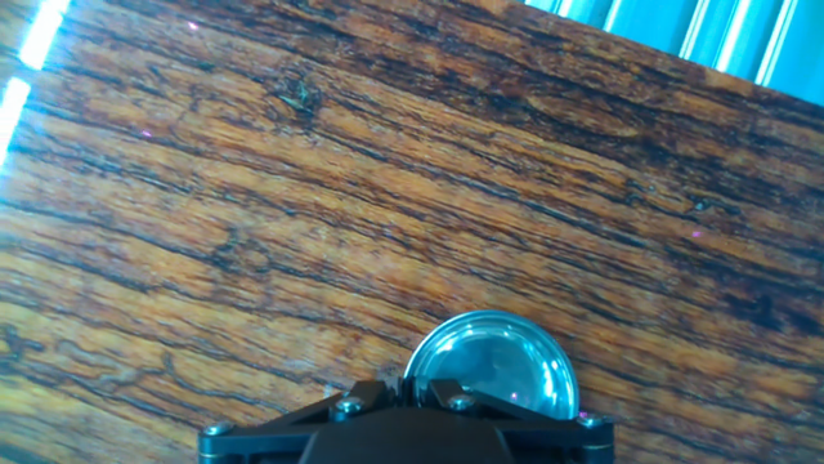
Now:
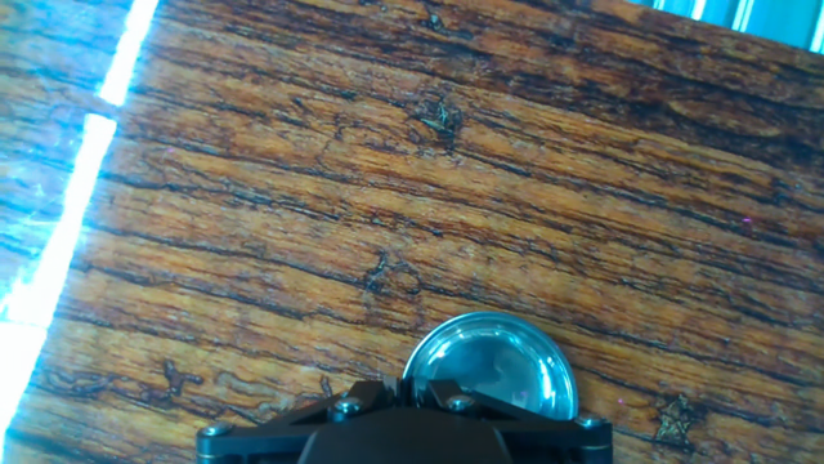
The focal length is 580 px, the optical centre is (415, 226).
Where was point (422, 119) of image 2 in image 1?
[281, 96]
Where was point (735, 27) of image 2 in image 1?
[600, 26]
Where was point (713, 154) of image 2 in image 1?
[568, 151]
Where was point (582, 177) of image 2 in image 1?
[438, 165]
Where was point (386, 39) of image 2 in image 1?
[249, 13]
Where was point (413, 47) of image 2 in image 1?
[276, 22]
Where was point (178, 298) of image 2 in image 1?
[22, 262]
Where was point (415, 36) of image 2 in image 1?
[278, 12]
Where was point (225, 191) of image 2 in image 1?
[76, 157]
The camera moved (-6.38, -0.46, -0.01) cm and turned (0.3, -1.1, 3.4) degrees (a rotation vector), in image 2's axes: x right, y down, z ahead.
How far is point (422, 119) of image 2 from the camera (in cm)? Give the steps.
In image 1: (281, 96)
Lens distortion: small
Corrected for the turn = (281, 96) rotated by (-0.3, 1.1, -3.4) degrees = (285, 108)
Parallax in x = 285 − 422 = -137 px
Pixels from centre = 285 − 415 = -130 px
Depth = (focal length × move right − pixels from centre × move ahead) ÷ parallax = (580 × (-6.38) − (-130) × (-0.01)) ÷ (-137) = (-3700.4 − 1.3) ÷ (-137) = -3701.7 ÷ (-137) = 27.0 cm
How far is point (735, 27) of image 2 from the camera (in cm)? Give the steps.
In image 1: (600, 26)
Lens distortion: small
Corrected for the turn = (600, 26) rotated by (-0.3, 1.1, -3.4) degrees = (600, 17)
Parallax in x = 600 − 735 = -135 px
Pixels from centre = 600 − 415 = 185 px
Depth = (focal length × move right − pixels from centre × move ahead) ÷ parallax = (580 × (-6.38) − 185 × (-0.01)) ÷ (-135) = (-3700.4 − (-1.85)) ÷ (-135) = -3698.55 ÷ (-135) = 27.4 cm
